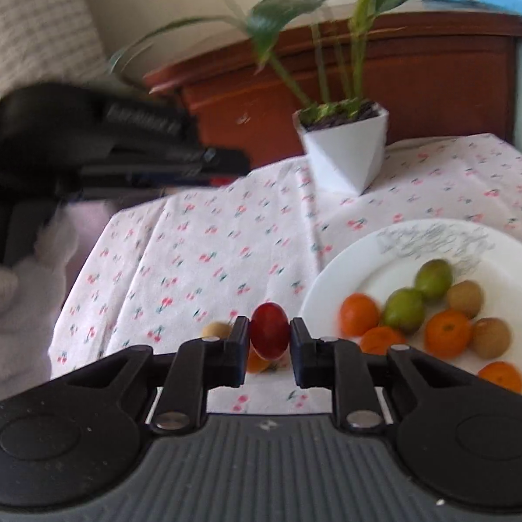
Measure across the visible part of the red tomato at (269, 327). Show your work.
Actual size ≈ 2.5 cm
Edge pixels: (269, 302), (269, 360)
Size in pixels = 360 − 302 = 58 px
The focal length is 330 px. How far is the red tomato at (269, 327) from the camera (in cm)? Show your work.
Distance = focal length × actual size / size in pixels = 330 × 2.5 / 58 = 14.2 cm
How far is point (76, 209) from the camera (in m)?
0.513
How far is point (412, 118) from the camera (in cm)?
36.7
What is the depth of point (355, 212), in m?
0.317
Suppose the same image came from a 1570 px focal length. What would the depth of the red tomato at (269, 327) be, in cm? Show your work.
Distance = focal length × actual size / size in pixels = 1570 × 2.5 / 58 = 67.7 cm
